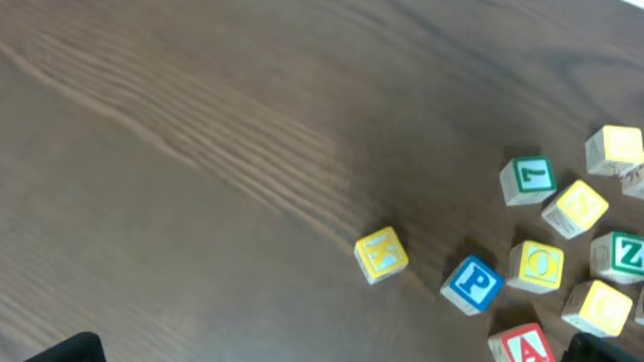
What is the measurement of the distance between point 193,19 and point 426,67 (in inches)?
8.97

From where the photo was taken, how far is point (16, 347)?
1.147 ft

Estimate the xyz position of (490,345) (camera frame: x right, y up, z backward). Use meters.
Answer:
(0.125, -0.122, -0.337)

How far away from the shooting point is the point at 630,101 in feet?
1.346

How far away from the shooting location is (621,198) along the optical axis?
1.239 ft

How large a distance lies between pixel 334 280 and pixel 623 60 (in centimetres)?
33.6

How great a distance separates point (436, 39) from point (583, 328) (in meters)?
0.278

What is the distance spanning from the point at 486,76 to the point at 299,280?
24.9 centimetres

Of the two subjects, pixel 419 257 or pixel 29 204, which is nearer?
pixel 419 257

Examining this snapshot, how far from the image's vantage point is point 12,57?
0.444m

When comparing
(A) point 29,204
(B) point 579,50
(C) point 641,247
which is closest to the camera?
(C) point 641,247

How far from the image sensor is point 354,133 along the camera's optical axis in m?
0.406

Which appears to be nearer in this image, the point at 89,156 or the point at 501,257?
the point at 501,257

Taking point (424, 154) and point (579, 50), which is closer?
point (424, 154)

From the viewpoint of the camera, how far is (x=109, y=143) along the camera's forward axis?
0.409 m

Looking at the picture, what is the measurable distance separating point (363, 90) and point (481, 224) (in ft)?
0.514

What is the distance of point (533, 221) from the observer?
0.373 m

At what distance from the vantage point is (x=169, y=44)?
0.445m

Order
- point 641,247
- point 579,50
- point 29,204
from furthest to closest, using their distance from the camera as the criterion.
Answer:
point 579,50
point 29,204
point 641,247

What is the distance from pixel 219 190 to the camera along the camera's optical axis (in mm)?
391

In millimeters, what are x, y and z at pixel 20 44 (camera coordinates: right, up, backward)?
(-288, 130, -449)

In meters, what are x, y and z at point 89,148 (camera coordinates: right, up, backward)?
(-0.203, 0.028, -0.408)

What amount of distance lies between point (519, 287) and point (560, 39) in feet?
0.800
